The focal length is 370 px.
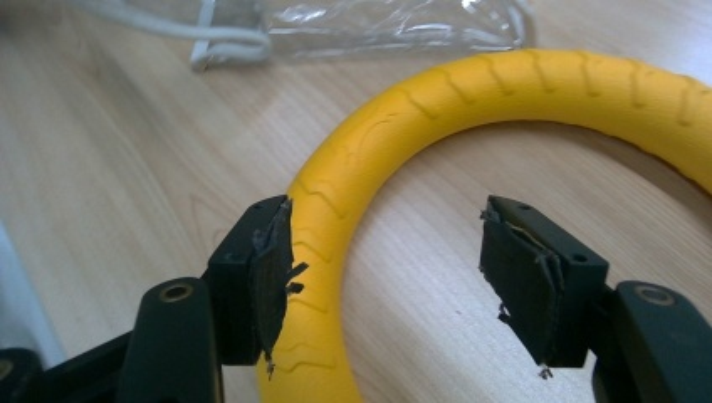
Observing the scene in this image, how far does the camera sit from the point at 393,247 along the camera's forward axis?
0.676ft

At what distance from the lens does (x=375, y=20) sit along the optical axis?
0.281 m

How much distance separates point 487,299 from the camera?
192mm

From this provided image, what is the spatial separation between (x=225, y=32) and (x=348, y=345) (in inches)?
7.90

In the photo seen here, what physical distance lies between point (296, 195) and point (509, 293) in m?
0.117

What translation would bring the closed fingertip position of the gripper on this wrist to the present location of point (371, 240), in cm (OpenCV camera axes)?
(0.1, 1.6, 9.6)

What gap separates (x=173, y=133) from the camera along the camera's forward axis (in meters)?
0.250

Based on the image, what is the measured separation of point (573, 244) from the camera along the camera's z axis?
0.074m

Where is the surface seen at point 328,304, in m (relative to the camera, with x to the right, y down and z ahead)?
(-0.012, 0.046, 0.163)

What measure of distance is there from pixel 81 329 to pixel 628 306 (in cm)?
24.5

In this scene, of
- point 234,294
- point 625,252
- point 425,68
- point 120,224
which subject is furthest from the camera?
point 425,68

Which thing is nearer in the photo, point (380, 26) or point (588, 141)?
point (588, 141)

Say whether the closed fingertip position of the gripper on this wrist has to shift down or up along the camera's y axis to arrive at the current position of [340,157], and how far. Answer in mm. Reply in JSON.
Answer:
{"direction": "up", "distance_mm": 29}

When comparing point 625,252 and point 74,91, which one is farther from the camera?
point 74,91

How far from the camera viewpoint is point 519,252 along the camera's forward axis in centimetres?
8.1

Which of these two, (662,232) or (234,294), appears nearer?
(234,294)

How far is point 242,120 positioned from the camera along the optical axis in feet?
0.825

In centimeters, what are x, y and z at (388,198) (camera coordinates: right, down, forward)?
(2.0, -0.1, 21.8)

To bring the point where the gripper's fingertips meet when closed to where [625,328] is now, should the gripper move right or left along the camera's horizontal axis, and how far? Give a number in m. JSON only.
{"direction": "right", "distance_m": 0.036}

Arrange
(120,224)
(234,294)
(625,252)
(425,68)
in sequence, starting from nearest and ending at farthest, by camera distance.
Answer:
(234,294) → (625,252) → (120,224) → (425,68)

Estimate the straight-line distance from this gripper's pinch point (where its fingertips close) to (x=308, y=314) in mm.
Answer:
67

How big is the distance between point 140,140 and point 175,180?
1.76 inches

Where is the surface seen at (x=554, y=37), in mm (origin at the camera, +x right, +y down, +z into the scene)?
(145, -119, 263)

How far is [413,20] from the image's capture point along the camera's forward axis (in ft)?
0.909

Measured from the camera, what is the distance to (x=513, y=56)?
203 mm

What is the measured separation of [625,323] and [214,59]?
0.934 ft
